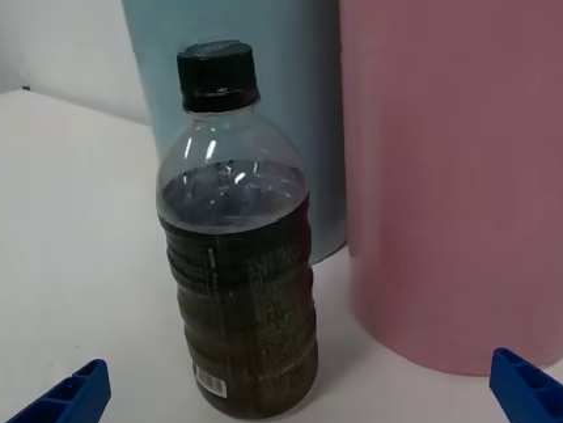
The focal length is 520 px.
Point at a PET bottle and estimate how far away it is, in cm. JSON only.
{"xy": [237, 253], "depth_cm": 21.3}
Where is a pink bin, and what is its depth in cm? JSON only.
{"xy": [486, 127], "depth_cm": 20.9}
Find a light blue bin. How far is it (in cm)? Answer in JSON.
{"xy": [296, 24], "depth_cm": 28.6}
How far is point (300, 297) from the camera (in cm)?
24.4
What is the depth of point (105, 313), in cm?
34.9
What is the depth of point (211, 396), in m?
0.268
